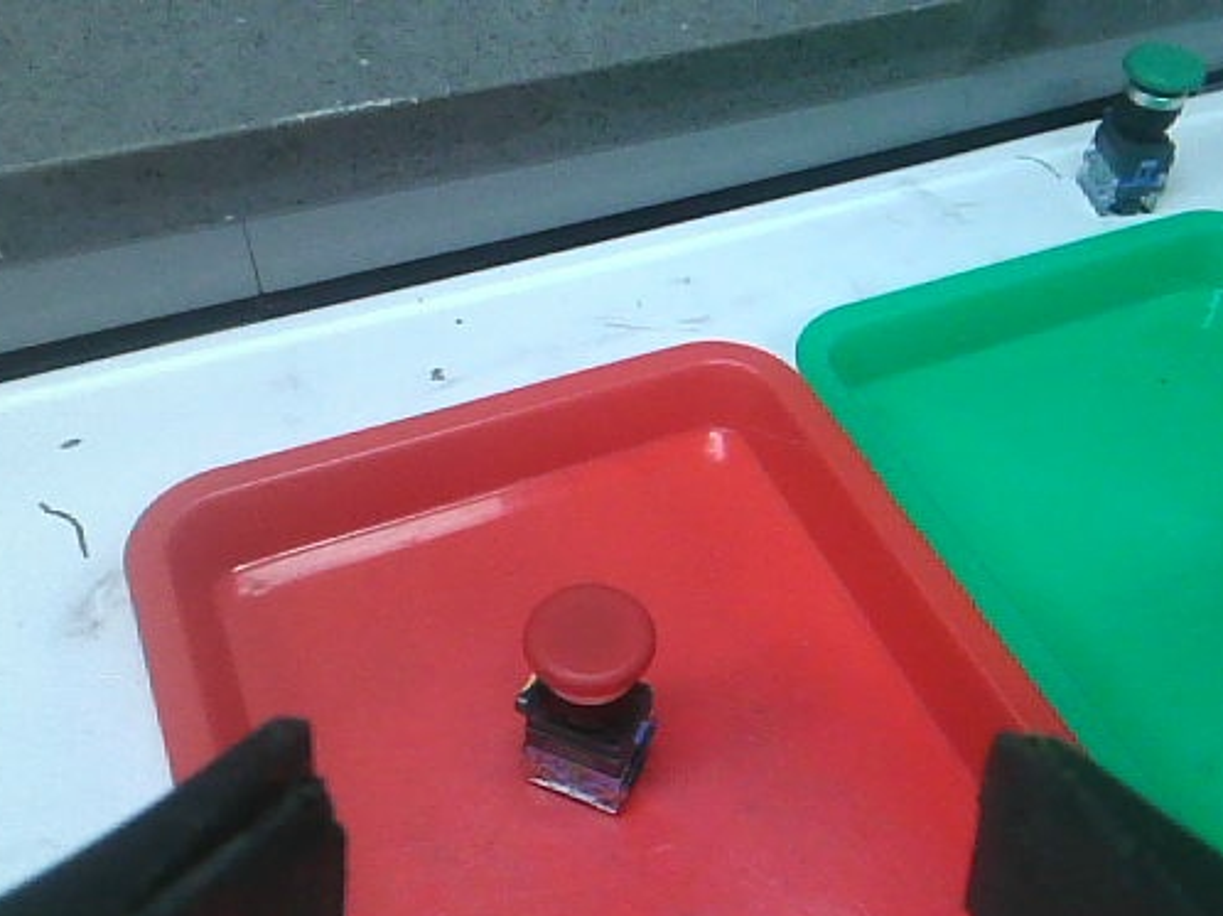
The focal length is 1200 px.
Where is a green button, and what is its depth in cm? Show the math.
Position in the image: (1157, 67)
Endpoints: (1125, 68), (1204, 68)
Size in pixels = 1204 − 1125 = 79 px
Actual size ≈ 3.7 cm
Depth = focal length × actual size / size in pixels = 1200 × 3.7 / 79 = 56.2 cm
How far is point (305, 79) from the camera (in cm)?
48.7
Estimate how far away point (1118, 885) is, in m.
0.087
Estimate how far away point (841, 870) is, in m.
0.380
